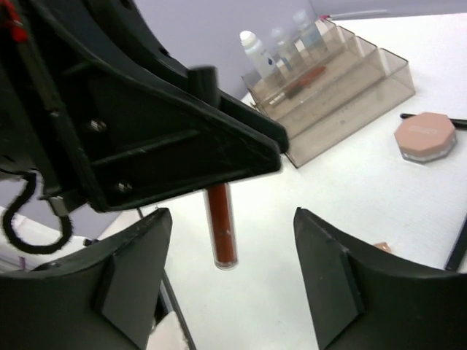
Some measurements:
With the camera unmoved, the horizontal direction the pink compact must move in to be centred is left.
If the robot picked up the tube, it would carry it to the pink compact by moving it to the right in the frame.
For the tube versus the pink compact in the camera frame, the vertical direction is down.
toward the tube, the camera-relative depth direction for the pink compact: closer
